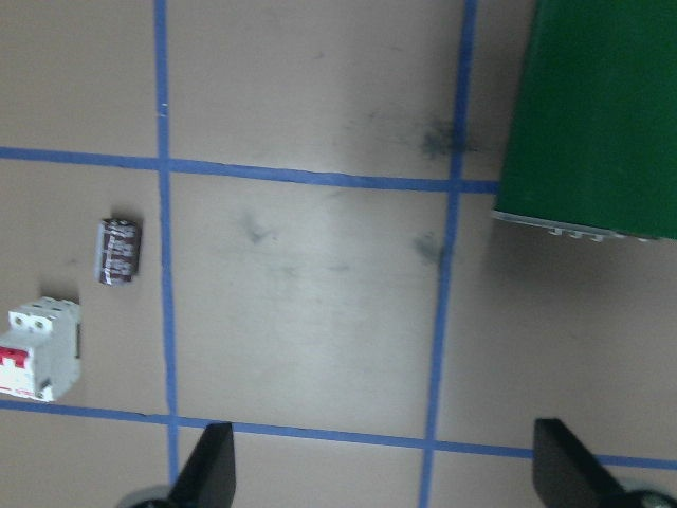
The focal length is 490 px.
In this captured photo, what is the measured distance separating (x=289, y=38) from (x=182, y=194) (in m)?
0.16

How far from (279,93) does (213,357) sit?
0.24m

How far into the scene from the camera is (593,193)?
334mm

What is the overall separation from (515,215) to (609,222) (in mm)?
65

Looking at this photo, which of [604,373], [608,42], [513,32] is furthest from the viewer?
[604,373]

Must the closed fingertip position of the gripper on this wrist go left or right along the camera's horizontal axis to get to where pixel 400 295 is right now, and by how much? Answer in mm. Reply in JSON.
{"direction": "right", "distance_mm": 39}

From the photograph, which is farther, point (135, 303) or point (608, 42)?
point (135, 303)

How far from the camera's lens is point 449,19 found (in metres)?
0.38

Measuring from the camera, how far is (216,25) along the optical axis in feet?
1.28

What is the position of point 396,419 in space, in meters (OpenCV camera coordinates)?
(0.050, 0.156, 0.459)

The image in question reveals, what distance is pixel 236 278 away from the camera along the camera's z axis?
435 mm

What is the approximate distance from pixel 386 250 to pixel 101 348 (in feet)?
0.92

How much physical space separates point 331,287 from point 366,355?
71 mm

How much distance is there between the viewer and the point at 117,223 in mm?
417

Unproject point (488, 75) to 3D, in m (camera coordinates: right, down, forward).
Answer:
(0.115, -0.140, 0.386)

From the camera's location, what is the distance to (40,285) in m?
0.45

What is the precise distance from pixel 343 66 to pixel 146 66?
16.0 centimetres

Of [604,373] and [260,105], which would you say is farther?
[604,373]

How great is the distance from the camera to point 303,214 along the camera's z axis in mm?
420

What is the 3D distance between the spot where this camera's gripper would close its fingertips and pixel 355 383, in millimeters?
299

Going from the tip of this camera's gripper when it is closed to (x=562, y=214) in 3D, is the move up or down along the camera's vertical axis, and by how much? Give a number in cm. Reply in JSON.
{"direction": "up", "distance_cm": 8.5}

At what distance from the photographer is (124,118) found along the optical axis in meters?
0.41

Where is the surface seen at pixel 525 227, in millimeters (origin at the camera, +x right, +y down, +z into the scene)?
(154, -22, 413)

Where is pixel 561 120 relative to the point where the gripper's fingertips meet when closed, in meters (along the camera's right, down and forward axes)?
(0.133, -0.147, 0.165)

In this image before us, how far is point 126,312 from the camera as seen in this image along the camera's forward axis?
1.468 feet

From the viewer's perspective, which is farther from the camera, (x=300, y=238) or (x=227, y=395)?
(x=227, y=395)

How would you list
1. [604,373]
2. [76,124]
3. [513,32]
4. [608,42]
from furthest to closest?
[604,373] > [76,124] > [513,32] > [608,42]
